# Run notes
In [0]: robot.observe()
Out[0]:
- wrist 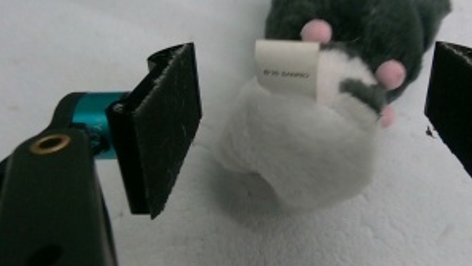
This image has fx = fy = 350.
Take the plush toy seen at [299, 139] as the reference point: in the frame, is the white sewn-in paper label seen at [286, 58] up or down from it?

up

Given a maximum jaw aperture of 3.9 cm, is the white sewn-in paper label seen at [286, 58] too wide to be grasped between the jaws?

Nope.

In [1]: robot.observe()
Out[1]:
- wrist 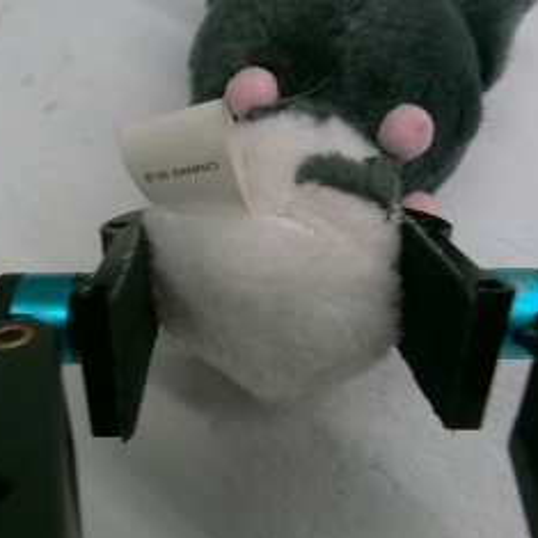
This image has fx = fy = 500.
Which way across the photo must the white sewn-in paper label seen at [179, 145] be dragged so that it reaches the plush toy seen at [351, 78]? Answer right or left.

right

